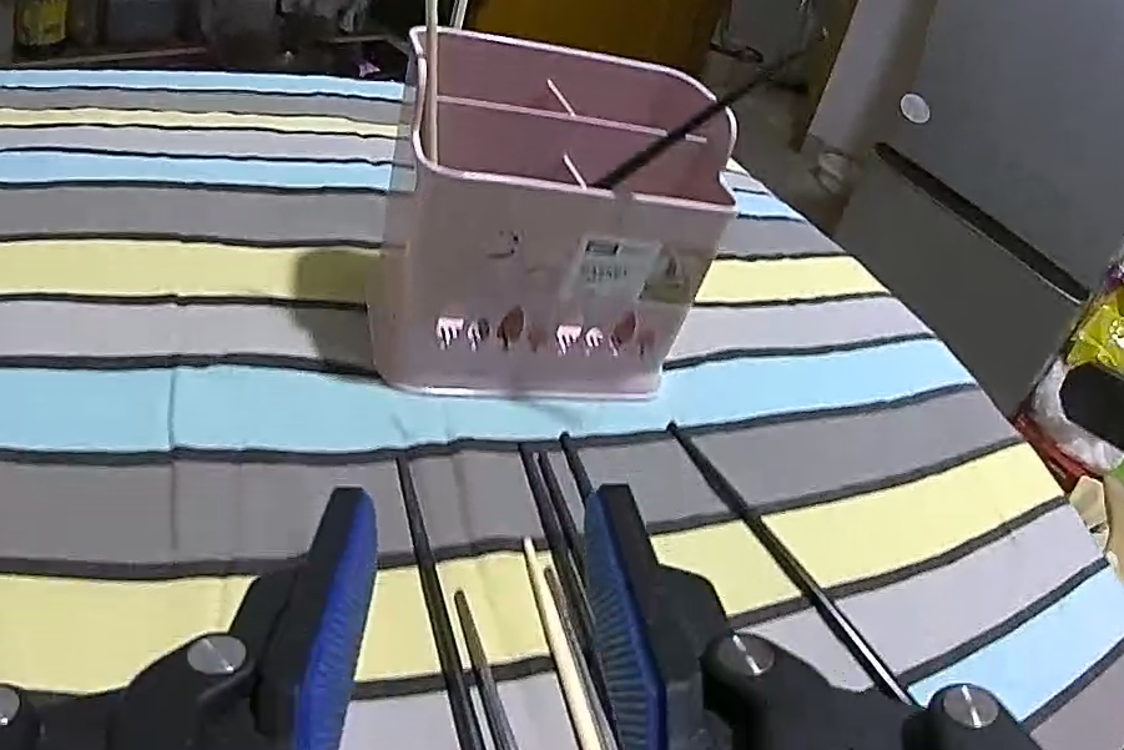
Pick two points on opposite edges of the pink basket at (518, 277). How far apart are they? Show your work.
True size ≈ 16.9 cm
Edges: (529, 394), (584, 53)
Apparent size = sqrt((584 - 529)^2 + (394 - 53)^2) = 345 px
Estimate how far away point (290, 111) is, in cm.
57.1
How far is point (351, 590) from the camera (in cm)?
9.8
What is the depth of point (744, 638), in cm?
7.8
